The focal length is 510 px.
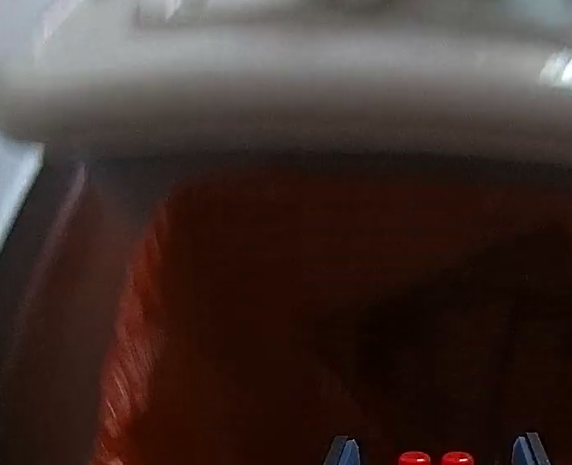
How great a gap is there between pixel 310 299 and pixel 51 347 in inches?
17.25

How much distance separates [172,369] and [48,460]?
41.3cm

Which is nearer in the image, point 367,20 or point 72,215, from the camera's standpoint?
point 367,20

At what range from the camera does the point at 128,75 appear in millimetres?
202

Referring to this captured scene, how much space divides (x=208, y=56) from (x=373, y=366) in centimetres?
20.8

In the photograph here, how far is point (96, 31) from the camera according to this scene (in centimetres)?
24.2

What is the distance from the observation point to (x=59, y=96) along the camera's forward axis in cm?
20.4

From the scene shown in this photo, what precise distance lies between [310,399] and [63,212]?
51.2 cm

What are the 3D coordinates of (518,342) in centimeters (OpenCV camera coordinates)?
(13.6, 6.3, 27.2)

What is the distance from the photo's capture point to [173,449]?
0.605ft

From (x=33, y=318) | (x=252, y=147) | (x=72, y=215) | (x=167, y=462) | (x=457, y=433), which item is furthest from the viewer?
(x=72, y=215)

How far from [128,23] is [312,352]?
21.6cm

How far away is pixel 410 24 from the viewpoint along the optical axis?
21.6 centimetres

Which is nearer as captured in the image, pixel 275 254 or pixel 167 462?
pixel 167 462

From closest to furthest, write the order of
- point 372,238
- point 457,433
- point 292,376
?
1. point 372,238
2. point 292,376
3. point 457,433

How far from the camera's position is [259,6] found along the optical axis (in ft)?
0.776

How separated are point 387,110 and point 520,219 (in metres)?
0.083

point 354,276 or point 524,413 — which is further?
point 524,413

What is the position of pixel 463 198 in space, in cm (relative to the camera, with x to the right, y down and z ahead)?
(7.5, -1.6, 21.1)

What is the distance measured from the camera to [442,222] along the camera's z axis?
22.2 centimetres

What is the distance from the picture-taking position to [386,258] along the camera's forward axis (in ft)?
0.795

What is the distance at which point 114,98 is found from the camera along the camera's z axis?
0.658ft

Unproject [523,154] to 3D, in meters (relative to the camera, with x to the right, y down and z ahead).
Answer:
(0.091, -0.034, 0.184)
